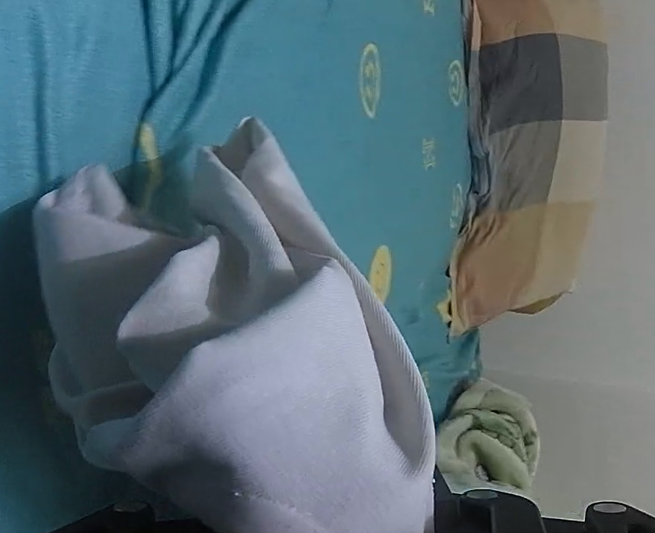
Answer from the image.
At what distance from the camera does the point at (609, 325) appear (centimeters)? 135.6 centimeters.
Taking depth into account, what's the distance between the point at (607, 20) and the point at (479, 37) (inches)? 16.8 inches.
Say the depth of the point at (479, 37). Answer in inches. 34.7 inches.
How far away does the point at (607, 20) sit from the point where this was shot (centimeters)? 107.4 centimeters.
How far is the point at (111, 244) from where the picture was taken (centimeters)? 14.6 centimeters.
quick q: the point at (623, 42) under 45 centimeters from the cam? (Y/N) N.
